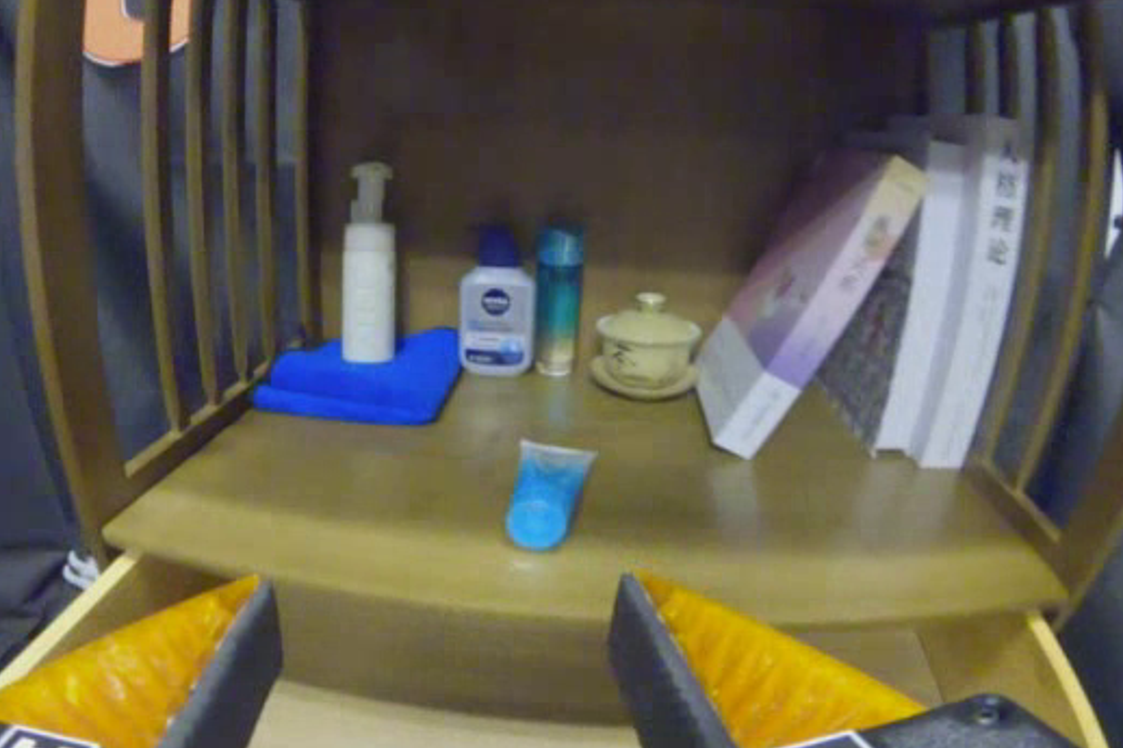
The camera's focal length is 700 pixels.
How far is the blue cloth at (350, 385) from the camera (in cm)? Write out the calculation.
True size ≈ 16.1 cm
Endpoints: (253, 398), (460, 372)
Apparent size = sqrt((460 - 253)^2 + (398 - 372)^2) = 209 px
Distance = focal length * true size / apparent size = 700 * 16.1 / 209 = 53.9 cm
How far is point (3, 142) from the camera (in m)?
0.94
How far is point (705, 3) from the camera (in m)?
0.50
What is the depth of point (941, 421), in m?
0.38
